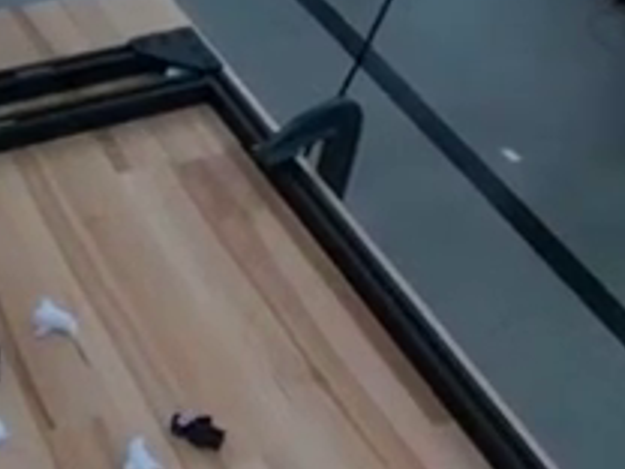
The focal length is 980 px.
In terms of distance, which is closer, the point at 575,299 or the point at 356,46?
the point at 575,299

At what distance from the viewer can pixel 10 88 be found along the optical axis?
0.794 metres

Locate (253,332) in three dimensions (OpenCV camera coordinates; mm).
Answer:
(-41, 68, 675)

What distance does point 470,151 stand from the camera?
2.312m

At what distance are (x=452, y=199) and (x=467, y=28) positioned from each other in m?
0.703

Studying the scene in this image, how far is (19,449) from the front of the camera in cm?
57.1

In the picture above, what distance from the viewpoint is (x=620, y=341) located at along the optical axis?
1962 mm

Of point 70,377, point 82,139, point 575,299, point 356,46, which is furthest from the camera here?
point 356,46

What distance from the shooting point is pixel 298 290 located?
0.714 m

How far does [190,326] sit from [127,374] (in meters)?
0.061

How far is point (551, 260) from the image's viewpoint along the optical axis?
2.095 m

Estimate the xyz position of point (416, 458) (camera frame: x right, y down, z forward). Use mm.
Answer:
(65, 143, 625)

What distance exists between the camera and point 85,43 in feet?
2.856

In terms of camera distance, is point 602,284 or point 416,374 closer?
point 416,374

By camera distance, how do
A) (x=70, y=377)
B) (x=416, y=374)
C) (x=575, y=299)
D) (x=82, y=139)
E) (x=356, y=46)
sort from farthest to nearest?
(x=356, y=46) > (x=575, y=299) > (x=82, y=139) > (x=416, y=374) > (x=70, y=377)

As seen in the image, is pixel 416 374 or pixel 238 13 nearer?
pixel 416 374

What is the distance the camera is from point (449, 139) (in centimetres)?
233.8

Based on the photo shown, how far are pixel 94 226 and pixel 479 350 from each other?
1266 millimetres

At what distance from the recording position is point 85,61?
0.830 metres

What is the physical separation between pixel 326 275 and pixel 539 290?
1374 mm

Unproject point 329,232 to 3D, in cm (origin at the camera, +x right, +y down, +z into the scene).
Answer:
(1.1, 0.0, 74.9)

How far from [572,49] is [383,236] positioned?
0.960 m

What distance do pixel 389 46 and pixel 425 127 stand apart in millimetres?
320
